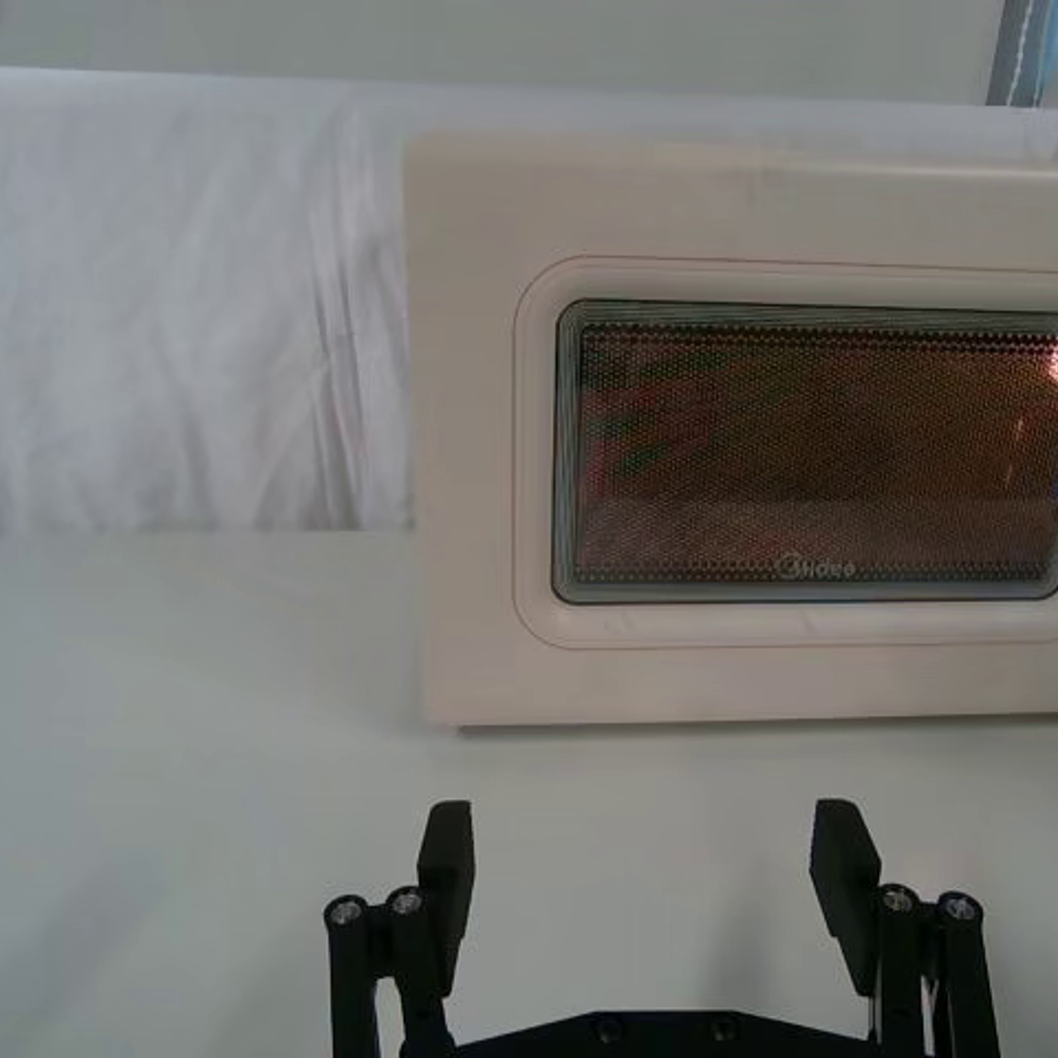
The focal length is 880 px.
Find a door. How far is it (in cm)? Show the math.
Pixel: (829, 472)
Endpoints: (844, 164), (852, 715)
Size in the image = √((852 - 844)² + (715 - 164)²) = 551 px
Real size ≈ 23.0 cm
Distance from the camera = focal length · real size / size in the image = 880 · 23.0 / 551 = 36.7 cm
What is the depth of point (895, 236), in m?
0.313
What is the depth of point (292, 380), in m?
0.639
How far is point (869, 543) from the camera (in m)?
0.368
